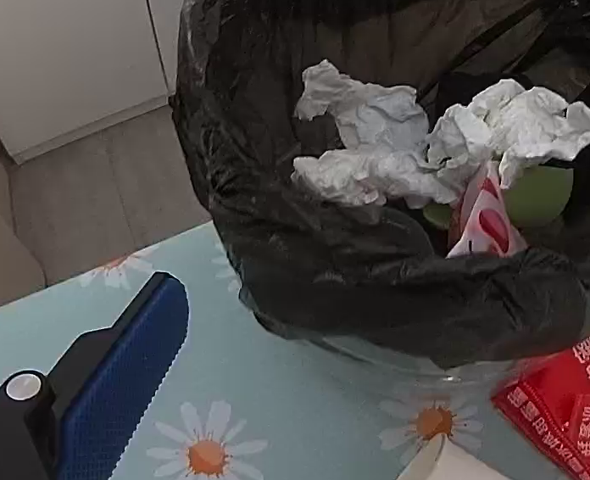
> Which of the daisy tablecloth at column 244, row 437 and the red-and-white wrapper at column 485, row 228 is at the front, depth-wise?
The red-and-white wrapper.
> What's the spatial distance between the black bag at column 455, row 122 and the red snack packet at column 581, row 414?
19.0 cm.
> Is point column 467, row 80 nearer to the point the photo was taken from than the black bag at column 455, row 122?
No.
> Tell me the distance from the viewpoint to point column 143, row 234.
124.5 cm.
